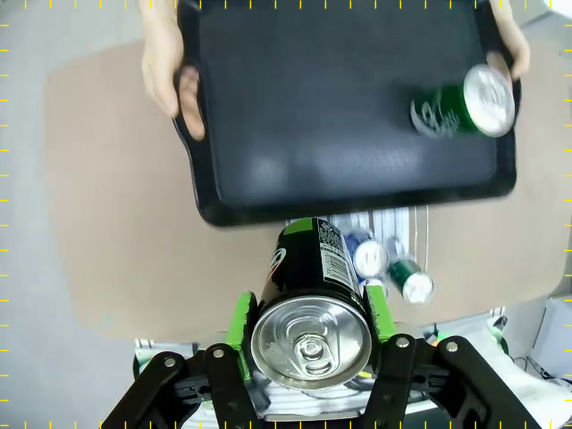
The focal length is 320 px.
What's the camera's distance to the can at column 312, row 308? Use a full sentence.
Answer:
From the lens, the can at column 312, row 308 is about 12.5 centimeters away.
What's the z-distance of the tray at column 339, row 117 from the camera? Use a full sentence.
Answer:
The camera is separated from the tray at column 339, row 117 by 34.8 centimeters.
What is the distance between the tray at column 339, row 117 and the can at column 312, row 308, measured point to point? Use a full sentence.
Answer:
Measured in 3D, the distance from the tray at column 339, row 117 to the can at column 312, row 308 is 27.3 centimeters.
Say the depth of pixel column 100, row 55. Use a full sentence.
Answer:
In camera coordinates, pixel column 100, row 55 has a depth of 50.2 centimeters.
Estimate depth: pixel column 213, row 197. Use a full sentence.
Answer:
The distance from the camera to pixel column 213, row 197 is 36.9 centimeters.
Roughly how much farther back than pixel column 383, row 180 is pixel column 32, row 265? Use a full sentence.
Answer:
With pixel column 383, row 180 set to zero depth, pixel column 32, row 265 sits at 115.0 centimeters.
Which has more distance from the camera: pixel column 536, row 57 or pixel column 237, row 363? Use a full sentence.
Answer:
Of pixel column 237, row 363 and pixel column 536, row 57, the more remote from the camera is pixel column 536, row 57.
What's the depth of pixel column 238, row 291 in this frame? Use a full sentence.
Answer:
Looking through the camera, pixel column 238, row 291 is about 59.5 centimeters away.
